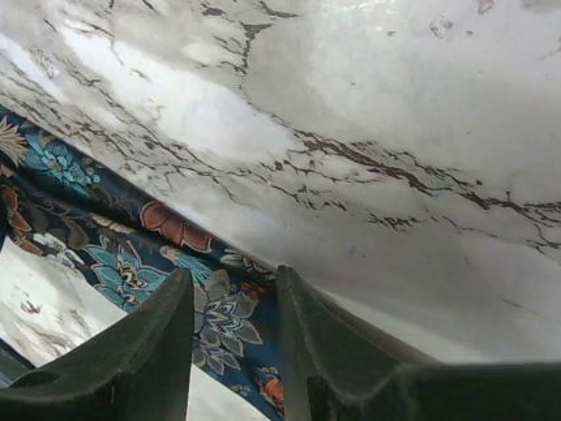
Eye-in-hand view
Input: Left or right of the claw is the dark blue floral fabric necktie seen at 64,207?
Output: left
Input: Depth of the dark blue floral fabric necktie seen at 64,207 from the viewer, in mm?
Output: 186
